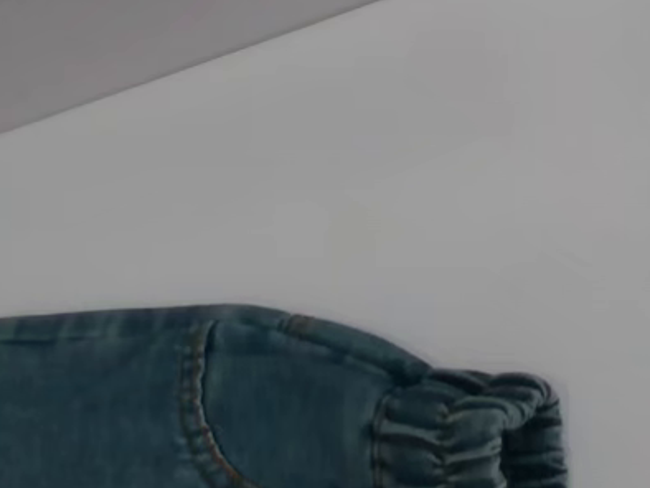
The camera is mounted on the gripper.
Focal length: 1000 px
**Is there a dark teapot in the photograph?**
No, there is no teapot in the photograph.

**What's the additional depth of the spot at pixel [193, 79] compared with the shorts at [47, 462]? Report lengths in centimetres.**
about 9.4 centimeters

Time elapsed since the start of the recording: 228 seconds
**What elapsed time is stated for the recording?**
228 seconds

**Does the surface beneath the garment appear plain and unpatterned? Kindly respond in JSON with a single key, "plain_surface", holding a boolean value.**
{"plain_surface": true}

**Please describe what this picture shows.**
The picture shows part of a blue denim garment with a gathered, elasticated edge and visible stitching, lying on a plain, pale surface.

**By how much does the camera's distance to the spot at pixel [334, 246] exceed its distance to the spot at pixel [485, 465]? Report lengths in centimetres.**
about 9.6 centimeters

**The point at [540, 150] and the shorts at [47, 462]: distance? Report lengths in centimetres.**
about 21.8 centimeters

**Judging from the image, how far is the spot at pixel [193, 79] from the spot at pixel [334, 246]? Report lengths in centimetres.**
about 13.6 centimeters

